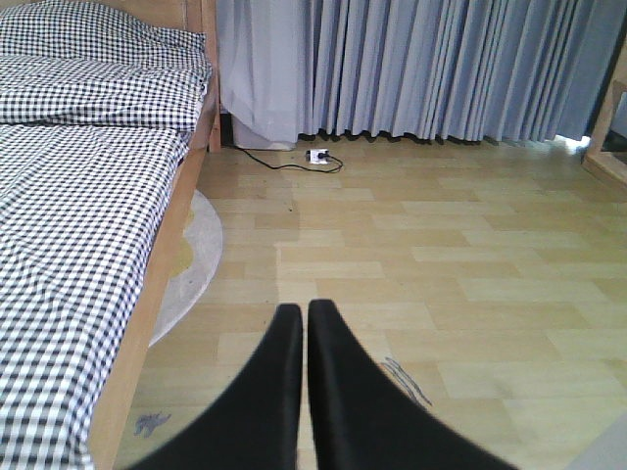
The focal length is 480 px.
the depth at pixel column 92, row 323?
Around 0.75 metres.

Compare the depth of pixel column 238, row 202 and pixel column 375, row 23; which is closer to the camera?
Pixel column 238, row 202.

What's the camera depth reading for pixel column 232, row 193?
Around 2.18 metres.

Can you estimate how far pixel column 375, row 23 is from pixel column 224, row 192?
Around 1.20 metres.

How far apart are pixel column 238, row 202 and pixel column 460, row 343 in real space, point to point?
Around 1.10 metres.

